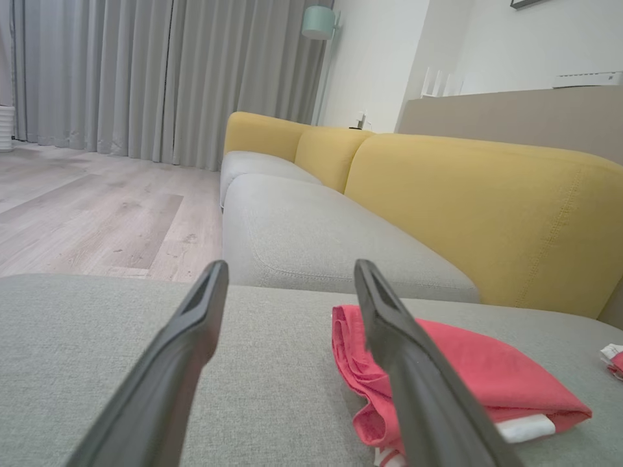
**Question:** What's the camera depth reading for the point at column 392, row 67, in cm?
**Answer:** Roughly 204 cm.

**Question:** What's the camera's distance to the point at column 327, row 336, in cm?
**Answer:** Roughly 34 cm.

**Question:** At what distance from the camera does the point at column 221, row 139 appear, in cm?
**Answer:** Roughly 345 cm.

